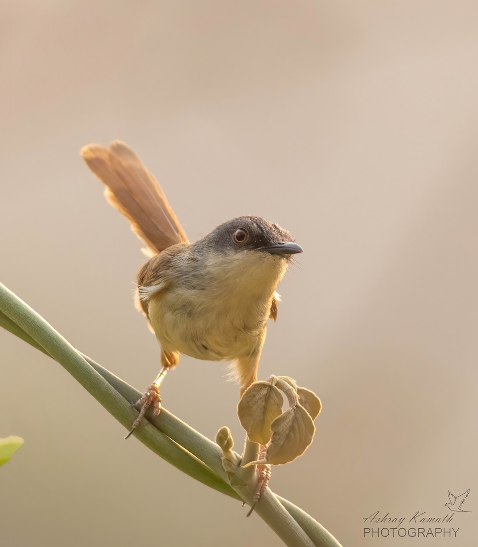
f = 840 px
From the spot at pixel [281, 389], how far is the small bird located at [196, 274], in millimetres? 107 mm.
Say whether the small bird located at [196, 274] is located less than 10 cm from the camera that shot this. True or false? False.
